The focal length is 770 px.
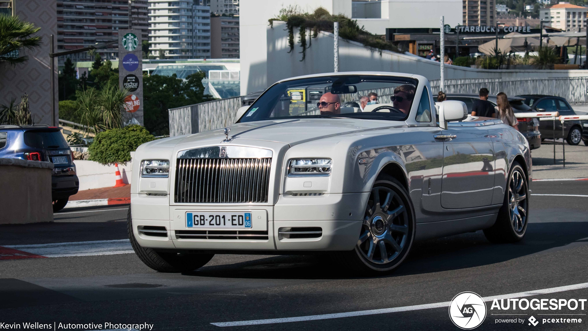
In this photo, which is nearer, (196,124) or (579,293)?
(579,293)

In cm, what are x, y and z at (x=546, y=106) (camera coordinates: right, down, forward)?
(910, -213, 2783)

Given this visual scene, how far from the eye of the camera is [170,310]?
15.9 ft

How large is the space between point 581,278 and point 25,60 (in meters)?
32.9

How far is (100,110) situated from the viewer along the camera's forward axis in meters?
27.2

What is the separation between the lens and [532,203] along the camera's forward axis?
1272 centimetres

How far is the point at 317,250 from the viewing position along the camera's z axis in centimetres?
572

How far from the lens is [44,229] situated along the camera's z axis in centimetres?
1160

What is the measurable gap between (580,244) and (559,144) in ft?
72.2

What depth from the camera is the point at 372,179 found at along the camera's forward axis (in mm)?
5859

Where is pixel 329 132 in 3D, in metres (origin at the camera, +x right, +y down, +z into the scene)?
(0.29, -0.27, 6.15)

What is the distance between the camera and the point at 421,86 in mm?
7387

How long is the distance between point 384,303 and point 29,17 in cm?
3519

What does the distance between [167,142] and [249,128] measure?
0.69 m

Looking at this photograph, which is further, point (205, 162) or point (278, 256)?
point (278, 256)

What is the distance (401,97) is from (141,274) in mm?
2894

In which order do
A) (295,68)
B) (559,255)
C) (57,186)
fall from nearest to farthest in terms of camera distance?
(559,255) → (57,186) → (295,68)

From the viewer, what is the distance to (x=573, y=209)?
11.4m

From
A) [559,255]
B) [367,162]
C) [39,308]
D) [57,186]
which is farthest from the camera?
[57,186]

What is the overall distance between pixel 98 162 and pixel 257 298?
1975cm

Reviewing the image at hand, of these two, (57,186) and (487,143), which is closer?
(487,143)

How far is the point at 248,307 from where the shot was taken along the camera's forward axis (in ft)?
16.3

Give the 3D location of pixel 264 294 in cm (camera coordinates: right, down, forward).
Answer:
(-21, 91, 544)
